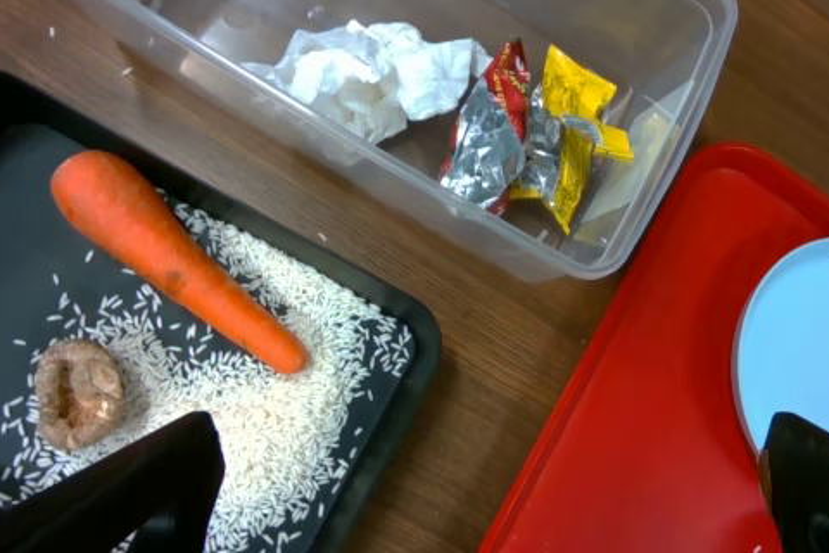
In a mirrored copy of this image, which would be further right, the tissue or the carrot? the carrot
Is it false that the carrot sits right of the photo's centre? yes
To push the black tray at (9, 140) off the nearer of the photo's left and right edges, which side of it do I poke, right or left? right
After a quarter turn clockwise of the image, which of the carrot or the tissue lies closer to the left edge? the carrot
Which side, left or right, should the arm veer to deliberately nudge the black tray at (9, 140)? left
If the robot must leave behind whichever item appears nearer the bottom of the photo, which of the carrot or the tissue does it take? the tissue
